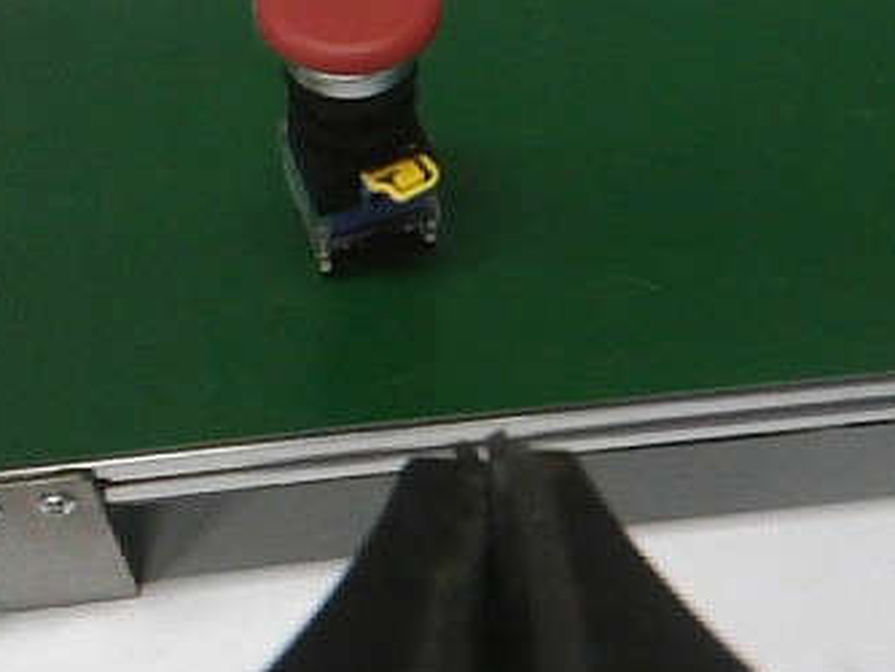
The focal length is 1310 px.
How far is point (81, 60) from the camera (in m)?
0.353
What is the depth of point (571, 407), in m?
0.297
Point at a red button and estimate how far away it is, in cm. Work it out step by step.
Location: (345, 4)
Edge pixels: (253, 5), (439, 5)
Size in pixels = 439 - 253 = 186 px
Real size ≈ 3.7 cm
Distance from the camera = focal length × real size / size in pixels = 1310 × 3.7 / 186 = 26.1 cm
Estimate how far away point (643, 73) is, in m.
0.358
